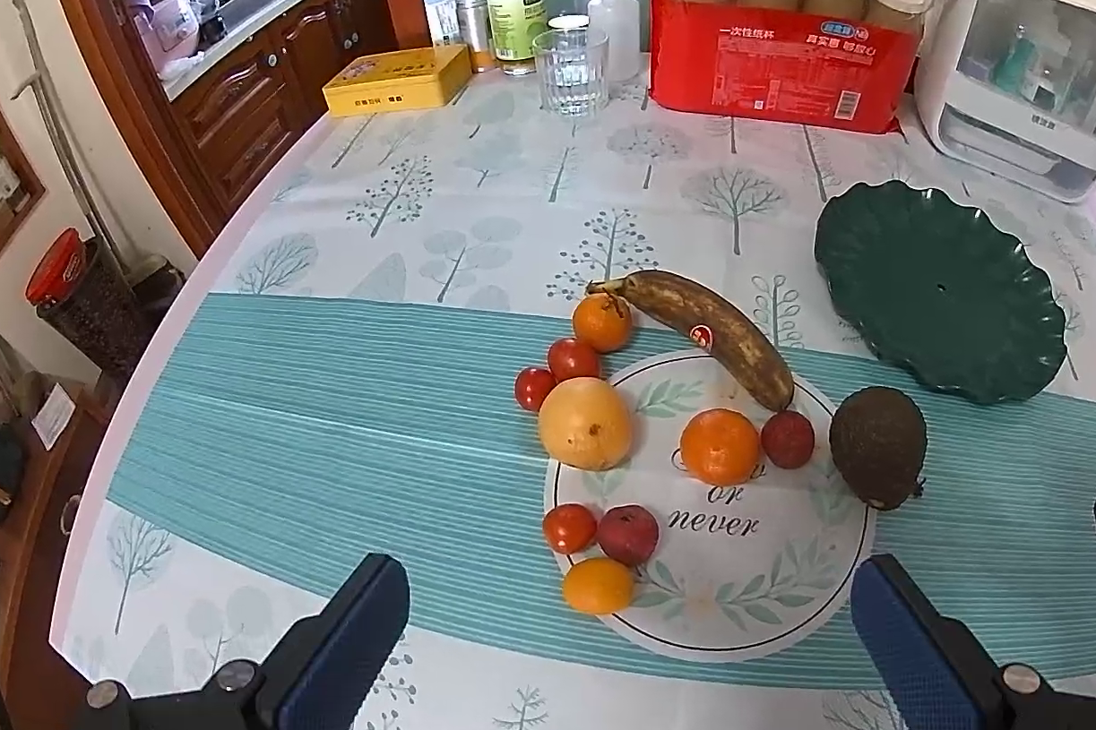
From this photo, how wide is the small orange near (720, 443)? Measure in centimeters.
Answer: Approx. 4.6 cm
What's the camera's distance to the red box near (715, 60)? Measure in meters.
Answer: Approx. 0.480 m
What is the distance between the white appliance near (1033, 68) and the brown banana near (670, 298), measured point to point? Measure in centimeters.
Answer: Approx. 52.5 cm
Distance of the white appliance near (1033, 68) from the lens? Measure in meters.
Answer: Approx. 0.399 m
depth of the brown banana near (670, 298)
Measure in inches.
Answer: Approx. 14.4 in
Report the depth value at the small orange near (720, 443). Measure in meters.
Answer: Approx. 0.306 m
